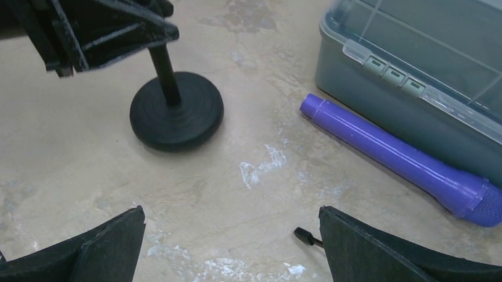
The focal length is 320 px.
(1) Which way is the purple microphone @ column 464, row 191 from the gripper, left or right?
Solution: right
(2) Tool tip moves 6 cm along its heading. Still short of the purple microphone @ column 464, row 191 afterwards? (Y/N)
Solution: Y
